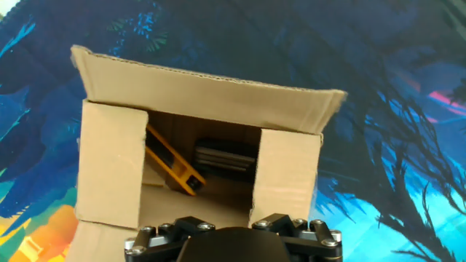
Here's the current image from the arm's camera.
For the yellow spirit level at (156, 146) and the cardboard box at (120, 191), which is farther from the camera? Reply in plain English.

Of the yellow spirit level at (156, 146) and the cardboard box at (120, 191), the one farther from the camera is the yellow spirit level.

